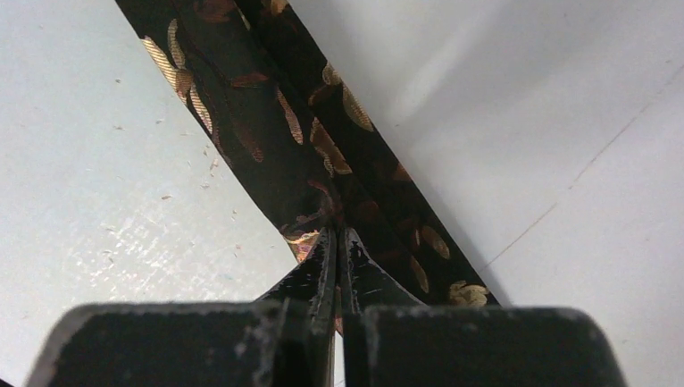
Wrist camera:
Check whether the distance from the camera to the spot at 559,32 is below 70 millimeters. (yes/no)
No
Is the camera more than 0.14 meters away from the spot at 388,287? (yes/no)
No
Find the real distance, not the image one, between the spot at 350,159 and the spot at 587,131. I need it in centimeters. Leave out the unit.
10
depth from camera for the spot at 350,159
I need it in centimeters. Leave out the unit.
16
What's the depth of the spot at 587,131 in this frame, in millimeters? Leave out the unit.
163
